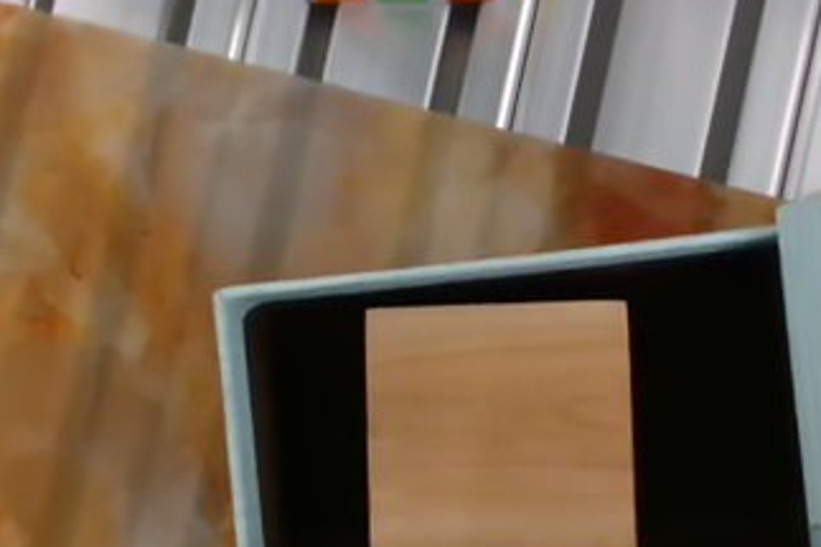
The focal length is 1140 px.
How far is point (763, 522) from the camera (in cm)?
26.3
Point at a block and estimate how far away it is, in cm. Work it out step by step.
Position in the image: (499, 380)
Endpoints: (369, 436), (631, 428)
Size in the image = sqrt((631 - 369)^2 + (436 - 428)^2) = 262 px
Actual size: about 5.9 cm
Distance = focal length * actual size / size in the image = 1140 * 5.9 / 262 = 25.7 cm
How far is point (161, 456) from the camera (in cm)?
32.1
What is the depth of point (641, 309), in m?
0.27
